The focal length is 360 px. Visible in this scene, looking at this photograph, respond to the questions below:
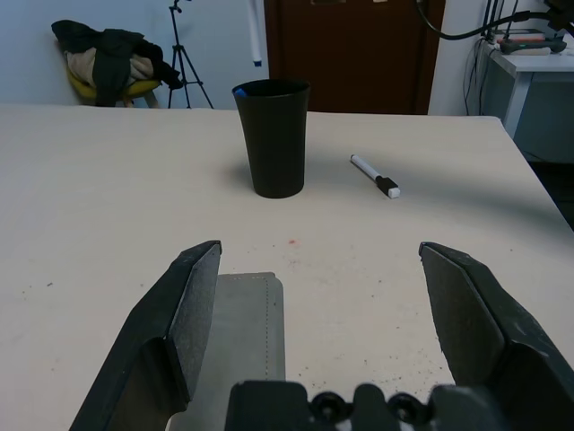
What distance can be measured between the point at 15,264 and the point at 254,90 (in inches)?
11.49

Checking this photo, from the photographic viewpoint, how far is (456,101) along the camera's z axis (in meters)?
1.96

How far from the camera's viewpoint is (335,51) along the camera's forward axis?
77.29 inches

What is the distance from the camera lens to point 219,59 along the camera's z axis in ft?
7.08

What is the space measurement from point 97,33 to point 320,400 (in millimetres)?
1793

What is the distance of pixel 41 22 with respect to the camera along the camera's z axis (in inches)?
56.31

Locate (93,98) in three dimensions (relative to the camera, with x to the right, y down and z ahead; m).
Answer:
(-0.876, -0.533, 1.538)

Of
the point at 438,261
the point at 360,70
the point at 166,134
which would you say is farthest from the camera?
the point at 360,70

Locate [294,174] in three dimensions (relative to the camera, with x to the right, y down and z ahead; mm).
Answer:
(4, -48, 388)

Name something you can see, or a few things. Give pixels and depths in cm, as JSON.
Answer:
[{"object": "small marker", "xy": [376, 176], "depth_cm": 41.4}]

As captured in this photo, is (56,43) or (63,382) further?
(56,43)

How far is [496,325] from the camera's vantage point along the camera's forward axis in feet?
0.25

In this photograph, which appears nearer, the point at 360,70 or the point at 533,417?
the point at 533,417

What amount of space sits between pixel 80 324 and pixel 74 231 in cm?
14.5

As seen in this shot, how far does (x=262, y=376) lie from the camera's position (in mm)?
186

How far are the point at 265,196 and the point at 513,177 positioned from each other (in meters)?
0.29

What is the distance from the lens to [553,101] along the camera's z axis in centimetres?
170.0

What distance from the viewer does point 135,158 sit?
0.52 metres
